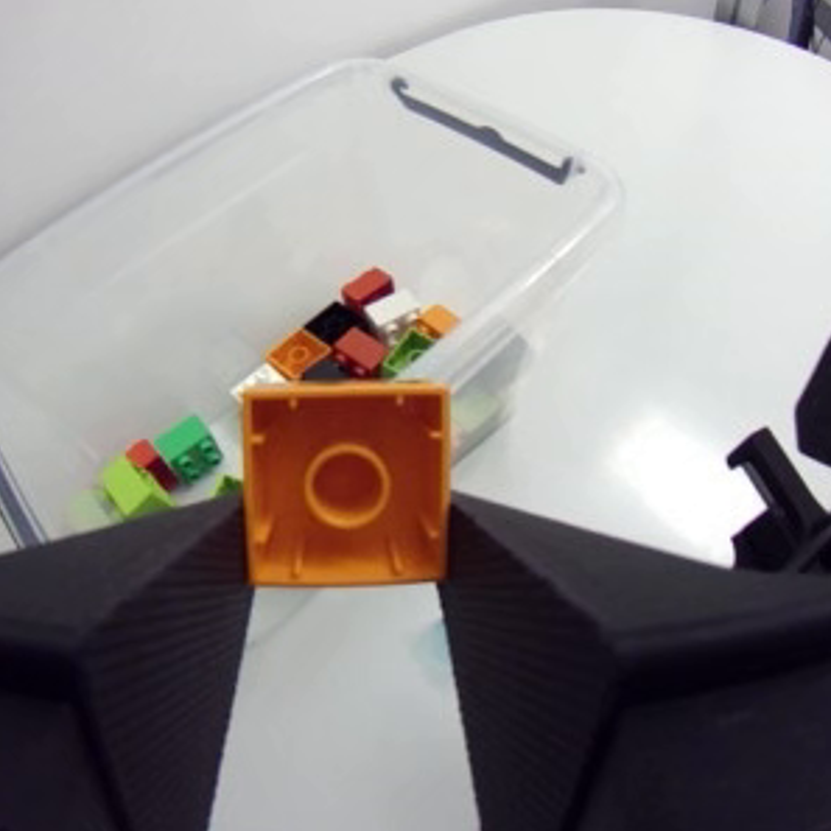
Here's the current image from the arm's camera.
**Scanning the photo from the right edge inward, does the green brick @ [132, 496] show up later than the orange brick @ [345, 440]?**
yes

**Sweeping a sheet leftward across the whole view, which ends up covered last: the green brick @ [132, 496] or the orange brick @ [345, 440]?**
the green brick

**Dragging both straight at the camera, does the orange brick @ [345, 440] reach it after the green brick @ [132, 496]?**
no

